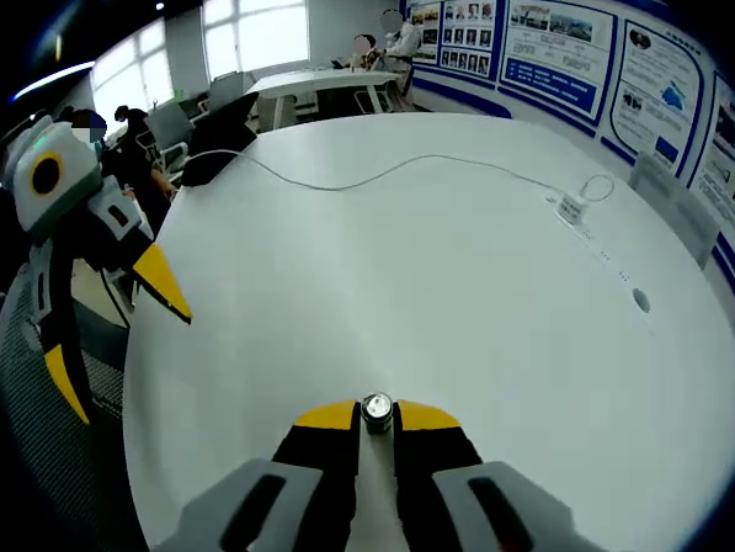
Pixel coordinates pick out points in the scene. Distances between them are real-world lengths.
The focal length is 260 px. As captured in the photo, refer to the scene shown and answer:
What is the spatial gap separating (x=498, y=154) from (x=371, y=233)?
0.365m

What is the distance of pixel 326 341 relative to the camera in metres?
0.188

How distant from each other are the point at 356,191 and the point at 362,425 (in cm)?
26.8

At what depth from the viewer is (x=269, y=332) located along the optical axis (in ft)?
0.634

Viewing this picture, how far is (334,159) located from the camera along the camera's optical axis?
39.3cm

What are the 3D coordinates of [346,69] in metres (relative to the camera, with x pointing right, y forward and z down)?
(-0.243, 2.082, -2.151)

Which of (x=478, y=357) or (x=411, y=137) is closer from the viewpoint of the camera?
(x=478, y=357)

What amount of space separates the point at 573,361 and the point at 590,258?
170 millimetres

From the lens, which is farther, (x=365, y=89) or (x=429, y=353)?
(x=365, y=89)

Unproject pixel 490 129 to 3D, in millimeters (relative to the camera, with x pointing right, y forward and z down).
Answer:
(321, 555, -390)

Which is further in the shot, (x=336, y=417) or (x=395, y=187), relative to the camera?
(x=395, y=187)

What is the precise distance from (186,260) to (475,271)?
31.4 centimetres

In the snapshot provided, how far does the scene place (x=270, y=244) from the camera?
26.0cm

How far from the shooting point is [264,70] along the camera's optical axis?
2.818 m

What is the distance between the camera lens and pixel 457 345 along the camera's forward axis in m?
0.183

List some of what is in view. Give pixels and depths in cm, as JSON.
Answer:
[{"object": "spring", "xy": [376, 407], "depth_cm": 10.6}]

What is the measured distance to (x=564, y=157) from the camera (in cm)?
49.6

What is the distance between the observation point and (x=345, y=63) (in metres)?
2.227
